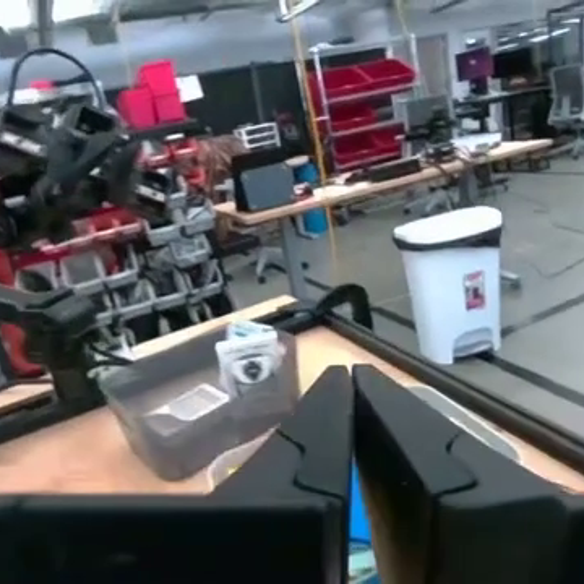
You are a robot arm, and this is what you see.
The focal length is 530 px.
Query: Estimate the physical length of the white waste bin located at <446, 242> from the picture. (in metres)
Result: 0.61 metres.
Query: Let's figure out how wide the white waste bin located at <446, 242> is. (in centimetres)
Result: 38 centimetres.
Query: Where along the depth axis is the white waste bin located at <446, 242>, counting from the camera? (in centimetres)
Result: 209 centimetres.
